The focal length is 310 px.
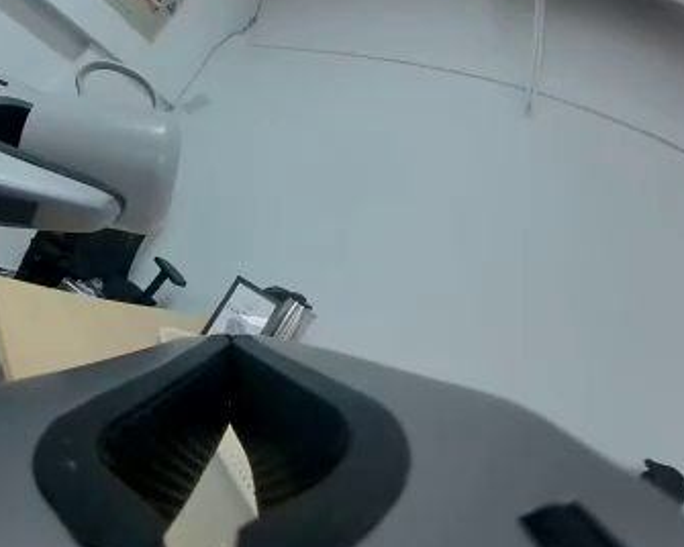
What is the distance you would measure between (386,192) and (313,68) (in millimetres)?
802

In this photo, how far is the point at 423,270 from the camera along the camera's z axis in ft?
3.79

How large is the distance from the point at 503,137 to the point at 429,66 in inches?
18.15

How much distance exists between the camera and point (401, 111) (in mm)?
1250

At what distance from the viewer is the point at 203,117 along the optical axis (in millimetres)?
1525

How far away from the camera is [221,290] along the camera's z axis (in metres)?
1.32

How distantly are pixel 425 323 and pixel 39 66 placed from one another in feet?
6.36

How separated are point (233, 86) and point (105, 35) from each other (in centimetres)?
79.7

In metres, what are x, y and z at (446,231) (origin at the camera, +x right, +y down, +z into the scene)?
(0.374, -0.137, 1.156)

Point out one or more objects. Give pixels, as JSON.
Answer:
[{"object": "basket", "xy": [205, 545]}]

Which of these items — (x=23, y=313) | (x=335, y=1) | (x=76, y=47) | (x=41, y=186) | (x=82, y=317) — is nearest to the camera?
(x=41, y=186)

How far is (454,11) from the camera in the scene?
1.24 metres

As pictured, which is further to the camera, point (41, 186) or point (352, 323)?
point (352, 323)

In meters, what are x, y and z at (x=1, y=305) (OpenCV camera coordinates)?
(-0.475, 0.086, 0.280)

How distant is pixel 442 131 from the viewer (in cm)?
120.3

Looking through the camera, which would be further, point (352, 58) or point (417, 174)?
point (352, 58)

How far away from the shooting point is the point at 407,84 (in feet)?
4.13

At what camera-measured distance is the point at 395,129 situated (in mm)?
1247
